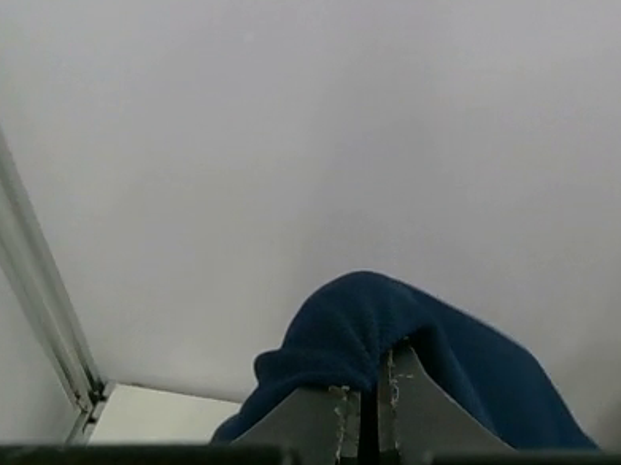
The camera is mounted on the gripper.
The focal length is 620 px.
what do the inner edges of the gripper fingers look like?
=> ragged, with pale frayed bits
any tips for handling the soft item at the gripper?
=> Keep a firm pinch on a fold and move slowly so it doesn't slip or snag on the finger edges.
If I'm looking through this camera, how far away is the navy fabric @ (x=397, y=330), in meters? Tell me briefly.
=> 0.120 metres or so.
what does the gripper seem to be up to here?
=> It looks to be picking up or moving a piece of dark blue cloth.
